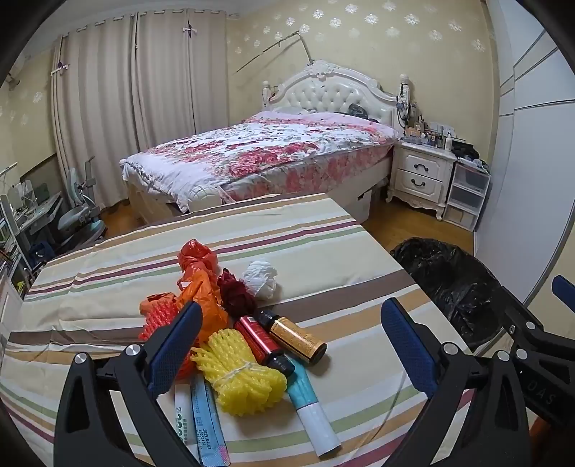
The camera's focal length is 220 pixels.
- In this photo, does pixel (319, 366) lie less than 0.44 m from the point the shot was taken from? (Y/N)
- Y
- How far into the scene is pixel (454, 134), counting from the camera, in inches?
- Its depth is about 55.6 in.
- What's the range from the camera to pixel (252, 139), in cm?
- It's roughly 108.3 cm from the lens.
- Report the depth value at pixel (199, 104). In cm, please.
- Depth: 237.8 cm.
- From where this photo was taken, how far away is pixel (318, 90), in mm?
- Maybe 2011 mm.
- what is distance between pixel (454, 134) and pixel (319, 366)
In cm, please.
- My estimate is 220.6 cm.
